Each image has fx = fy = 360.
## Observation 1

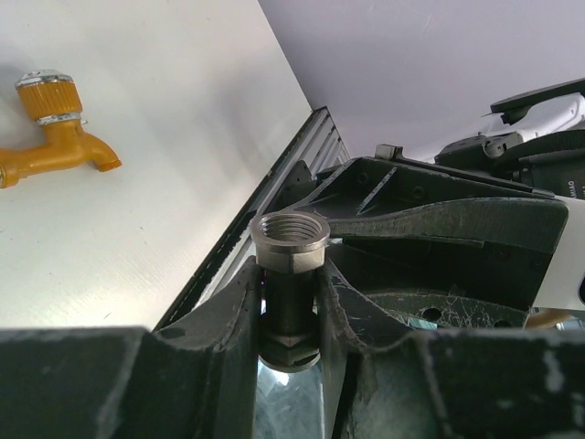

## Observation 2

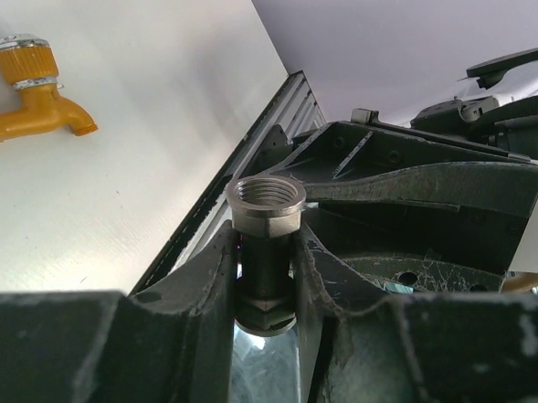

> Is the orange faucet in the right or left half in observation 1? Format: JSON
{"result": "left"}
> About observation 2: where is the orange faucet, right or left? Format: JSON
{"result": "left"}
